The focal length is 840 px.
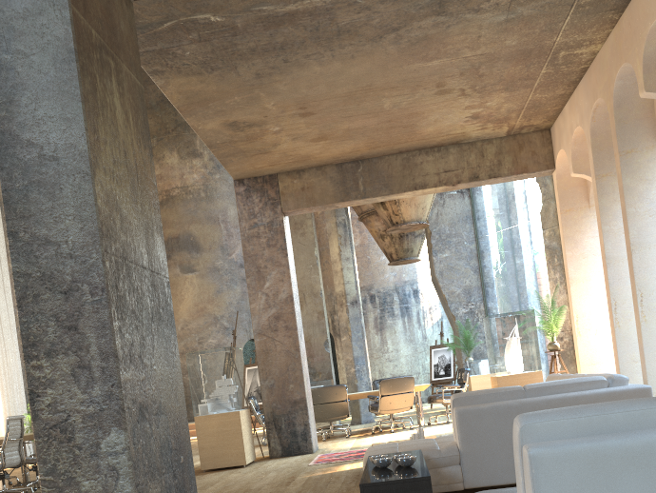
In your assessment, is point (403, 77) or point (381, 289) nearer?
point (403, 77)

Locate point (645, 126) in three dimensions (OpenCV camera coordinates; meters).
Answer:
(3.07, -1.13, 8.56)

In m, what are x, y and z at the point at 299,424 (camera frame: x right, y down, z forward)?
(-0.39, 2.41, 11.19)

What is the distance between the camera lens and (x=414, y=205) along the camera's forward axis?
52.2ft

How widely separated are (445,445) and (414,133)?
568cm

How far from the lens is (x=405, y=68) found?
8576 mm

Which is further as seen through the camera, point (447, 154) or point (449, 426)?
point (449, 426)

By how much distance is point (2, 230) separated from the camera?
870 inches

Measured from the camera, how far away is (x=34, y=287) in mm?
3798

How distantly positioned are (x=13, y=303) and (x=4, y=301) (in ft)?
2.98

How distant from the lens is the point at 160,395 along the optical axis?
14.1 feet

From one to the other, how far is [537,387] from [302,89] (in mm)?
4174

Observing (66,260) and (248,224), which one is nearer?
(66,260)

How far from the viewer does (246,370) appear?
16.9m

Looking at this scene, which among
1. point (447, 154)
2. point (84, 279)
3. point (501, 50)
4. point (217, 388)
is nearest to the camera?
point (84, 279)

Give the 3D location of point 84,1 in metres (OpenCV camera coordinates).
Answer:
(-1.16, -1.14, 4.20)

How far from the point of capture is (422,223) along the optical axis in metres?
16.0

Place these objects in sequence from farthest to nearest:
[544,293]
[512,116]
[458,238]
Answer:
[544,293]
[458,238]
[512,116]

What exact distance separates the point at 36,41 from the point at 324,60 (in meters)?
4.38

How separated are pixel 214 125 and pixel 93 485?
6.22 m

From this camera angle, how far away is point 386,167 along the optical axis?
11.6m

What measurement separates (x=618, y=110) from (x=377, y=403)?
675 centimetres

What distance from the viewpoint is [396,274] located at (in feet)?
81.9
